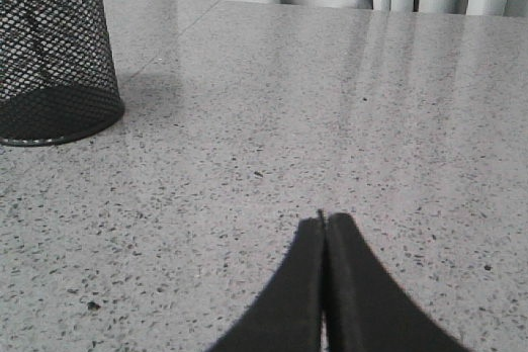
Would you say the bucket at (51, 49) is left or right of the gripper?
Left
Ignoring left-right and up-down, how far ahead of the fingers along the tool axis is the bucket at (51, 49)?
169 mm
How far should the fingers shift up or down, in the wrist frame, to be in line with the bucket at (51, 49)?
Up 12 mm
